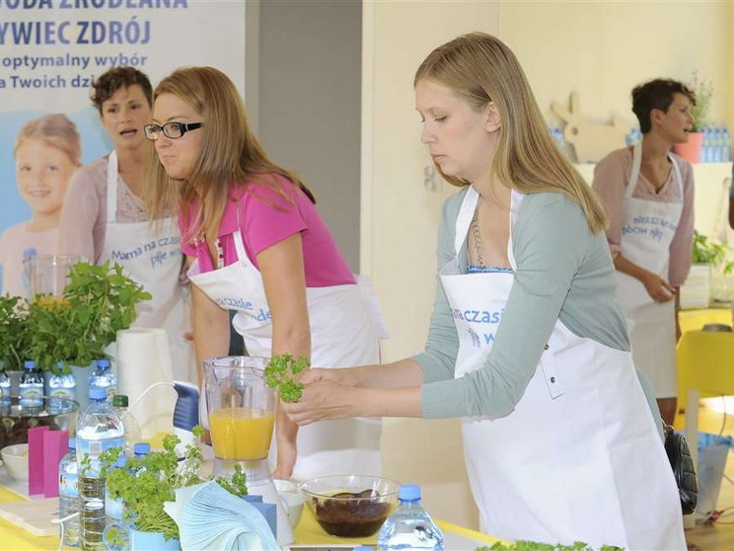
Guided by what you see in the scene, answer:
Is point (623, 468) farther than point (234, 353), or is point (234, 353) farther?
point (234, 353)

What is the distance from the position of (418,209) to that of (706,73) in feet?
5.09

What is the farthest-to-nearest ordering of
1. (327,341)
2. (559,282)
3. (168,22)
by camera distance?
1. (168,22)
2. (327,341)
3. (559,282)

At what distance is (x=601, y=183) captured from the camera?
485 centimetres

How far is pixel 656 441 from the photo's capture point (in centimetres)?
217

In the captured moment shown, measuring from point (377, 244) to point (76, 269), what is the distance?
4.87 feet

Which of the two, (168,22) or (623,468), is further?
(168,22)

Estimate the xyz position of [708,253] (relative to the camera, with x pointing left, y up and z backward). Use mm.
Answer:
(-1432, 93, -4892)

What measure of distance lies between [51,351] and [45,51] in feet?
6.15

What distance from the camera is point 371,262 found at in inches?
164

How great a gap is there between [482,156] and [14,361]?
1.30 meters

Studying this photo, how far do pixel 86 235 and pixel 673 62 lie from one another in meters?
2.54

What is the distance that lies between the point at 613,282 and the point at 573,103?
283 centimetres

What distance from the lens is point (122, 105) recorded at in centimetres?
425

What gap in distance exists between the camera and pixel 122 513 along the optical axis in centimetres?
172

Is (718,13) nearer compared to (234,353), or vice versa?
(234,353)

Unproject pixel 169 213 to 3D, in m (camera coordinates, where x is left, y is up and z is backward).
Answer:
(0.70, 0.22, -4.12)

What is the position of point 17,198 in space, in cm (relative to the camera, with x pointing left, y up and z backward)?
(129, 28, -430)

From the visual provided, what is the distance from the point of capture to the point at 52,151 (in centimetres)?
429

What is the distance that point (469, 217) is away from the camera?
2.25 m

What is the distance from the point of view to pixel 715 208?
16.0 feet

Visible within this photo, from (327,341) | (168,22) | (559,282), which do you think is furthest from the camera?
(168,22)

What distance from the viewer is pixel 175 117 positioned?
2.66m
